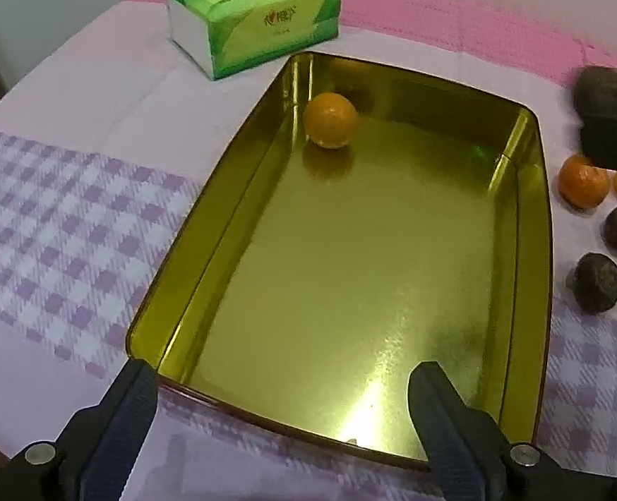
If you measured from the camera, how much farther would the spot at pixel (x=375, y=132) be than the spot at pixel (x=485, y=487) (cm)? Just about 23.6 cm.
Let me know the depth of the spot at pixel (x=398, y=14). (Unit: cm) Close to 41.6 cm.
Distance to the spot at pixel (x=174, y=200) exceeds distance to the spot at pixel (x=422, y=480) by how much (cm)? by 8.4 cm
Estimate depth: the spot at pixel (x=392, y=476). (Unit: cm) Approximately 18.2 cm.
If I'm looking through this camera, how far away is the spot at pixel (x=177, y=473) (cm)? About 18.1 cm from the camera.
